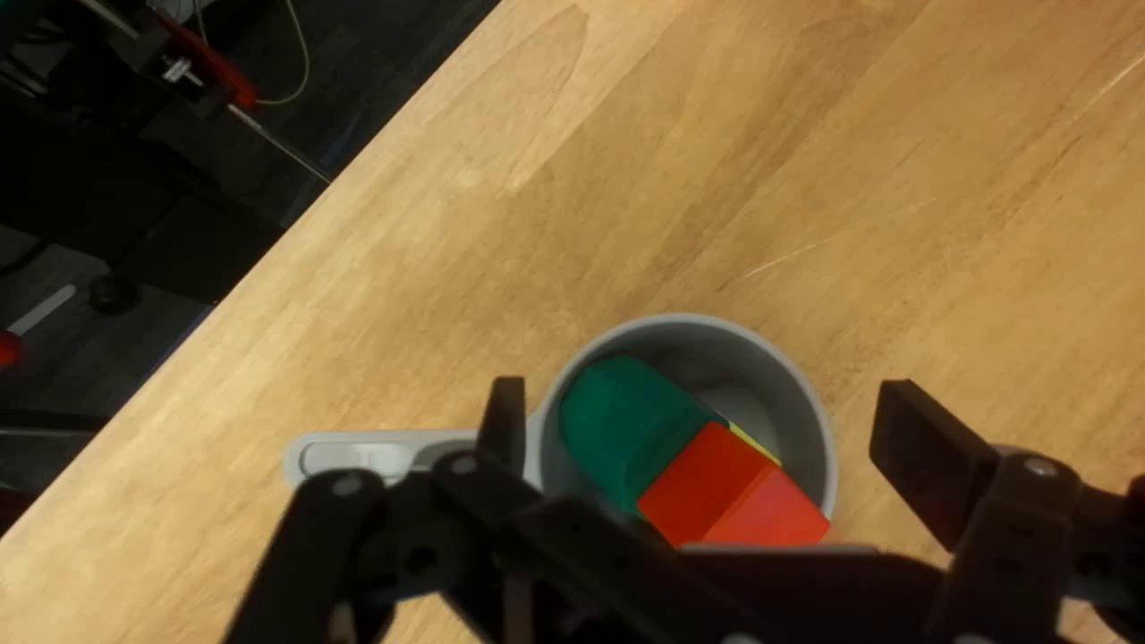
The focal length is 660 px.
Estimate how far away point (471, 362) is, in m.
0.267
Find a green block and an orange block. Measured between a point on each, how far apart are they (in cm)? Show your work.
Green block: pixel (633, 417), depth ≈ 17.9 cm
Orange block: pixel (721, 497), depth ≈ 15.8 cm
Offset across the image ≈ 2.5 cm
Depth offset = 17.9 − 15.8 = 2.1 cm
Straight-line distance = √(offset across the image² + depth offset²) = √(2.5² + 2.1²) = 3.3 cm
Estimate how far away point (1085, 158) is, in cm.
24.0
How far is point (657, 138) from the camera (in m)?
0.271
